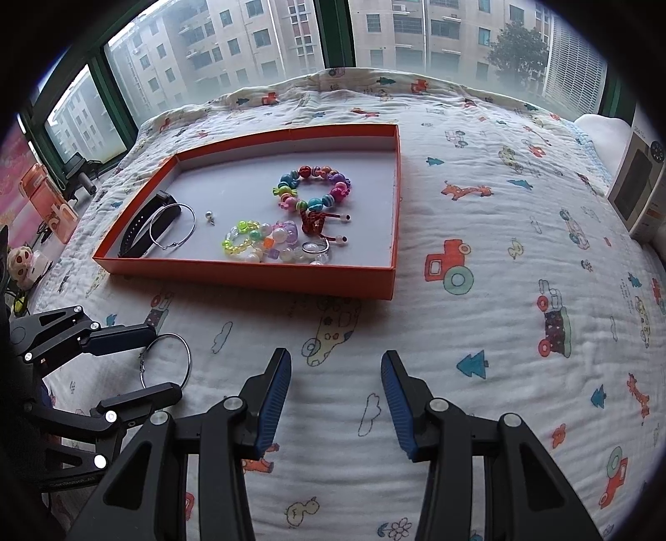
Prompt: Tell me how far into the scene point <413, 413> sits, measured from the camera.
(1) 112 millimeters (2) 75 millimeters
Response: (2) 75 millimeters

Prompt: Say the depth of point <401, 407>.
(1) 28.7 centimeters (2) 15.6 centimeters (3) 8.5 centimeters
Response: (3) 8.5 centimeters

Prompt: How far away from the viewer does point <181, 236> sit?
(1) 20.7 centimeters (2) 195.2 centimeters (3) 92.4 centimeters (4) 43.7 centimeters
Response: (1) 20.7 centimeters

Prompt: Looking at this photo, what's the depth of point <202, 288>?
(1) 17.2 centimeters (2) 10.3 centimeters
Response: (1) 17.2 centimeters

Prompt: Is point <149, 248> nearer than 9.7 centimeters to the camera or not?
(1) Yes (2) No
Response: (2) No

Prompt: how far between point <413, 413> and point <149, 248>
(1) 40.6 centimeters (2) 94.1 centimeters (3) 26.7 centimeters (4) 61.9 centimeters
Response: (3) 26.7 centimeters

